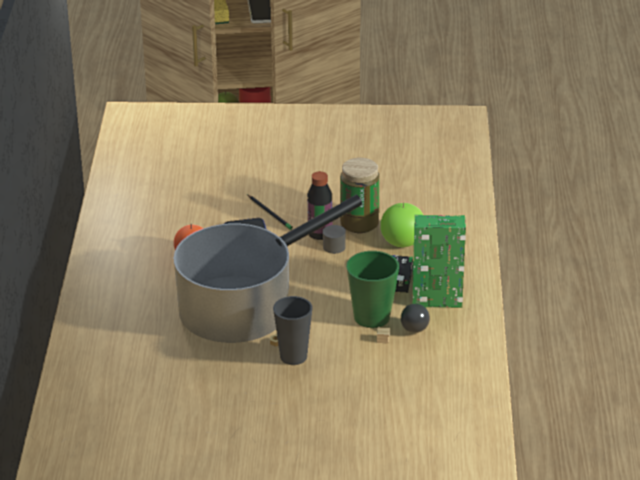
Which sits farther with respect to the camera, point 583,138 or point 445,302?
point 583,138

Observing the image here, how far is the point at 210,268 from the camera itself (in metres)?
3.39

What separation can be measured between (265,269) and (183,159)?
17.86 inches

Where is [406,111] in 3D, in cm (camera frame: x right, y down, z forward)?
(17.8, -26.5, 389.3)

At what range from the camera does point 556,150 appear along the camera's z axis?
17.033ft

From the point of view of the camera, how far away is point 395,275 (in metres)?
3.24

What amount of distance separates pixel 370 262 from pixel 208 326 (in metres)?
0.30

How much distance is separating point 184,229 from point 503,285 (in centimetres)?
143.1

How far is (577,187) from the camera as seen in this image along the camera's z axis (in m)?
5.04

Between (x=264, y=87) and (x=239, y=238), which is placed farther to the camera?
(x=264, y=87)

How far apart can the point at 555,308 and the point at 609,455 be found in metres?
0.54

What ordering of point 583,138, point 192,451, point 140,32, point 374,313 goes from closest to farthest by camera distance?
point 192,451 → point 374,313 → point 583,138 → point 140,32

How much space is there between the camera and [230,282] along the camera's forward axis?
3.40m

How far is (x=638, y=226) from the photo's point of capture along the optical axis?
4886mm

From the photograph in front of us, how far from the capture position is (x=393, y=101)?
541.4cm

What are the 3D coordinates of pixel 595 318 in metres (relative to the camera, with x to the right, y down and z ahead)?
(0.665, 0.190, 4.565)

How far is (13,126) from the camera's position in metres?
3.27
